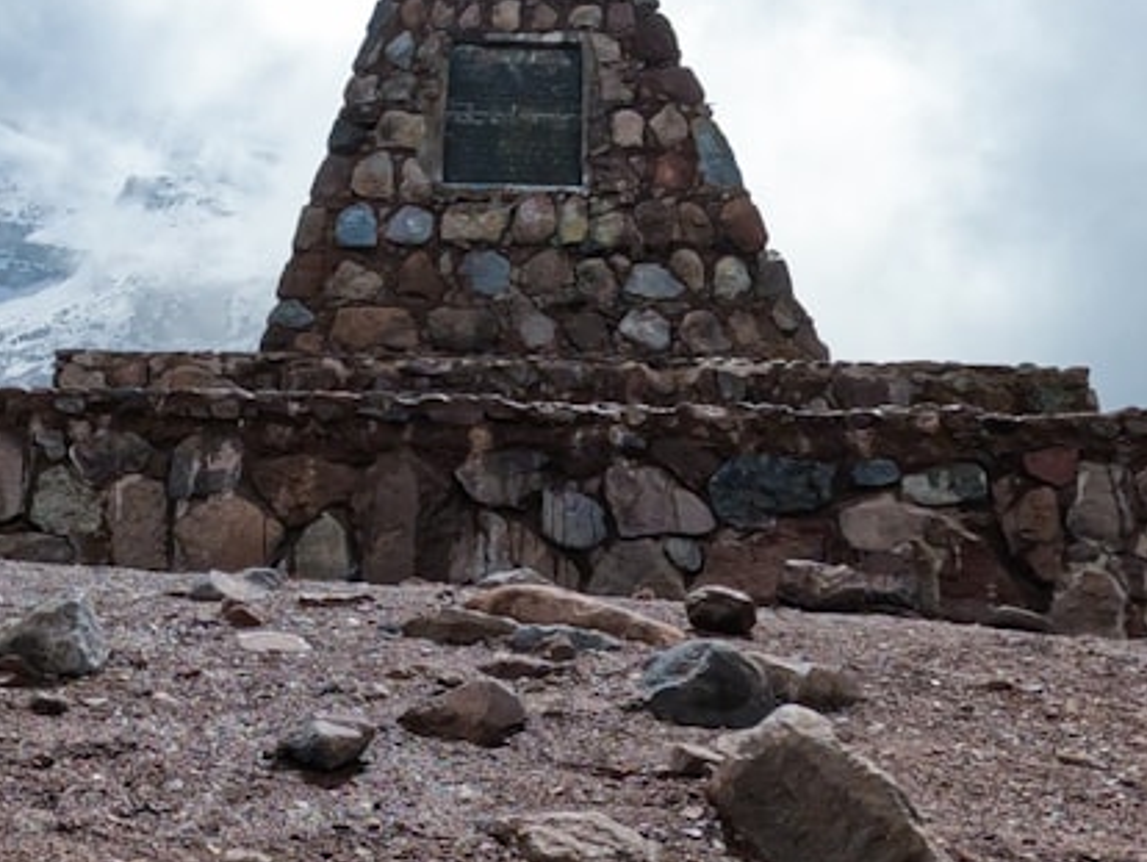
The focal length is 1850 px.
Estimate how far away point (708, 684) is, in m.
3.486
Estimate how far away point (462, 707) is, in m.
3.283
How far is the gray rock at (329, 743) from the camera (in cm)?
304.3
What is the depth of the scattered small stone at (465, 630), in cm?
406.2
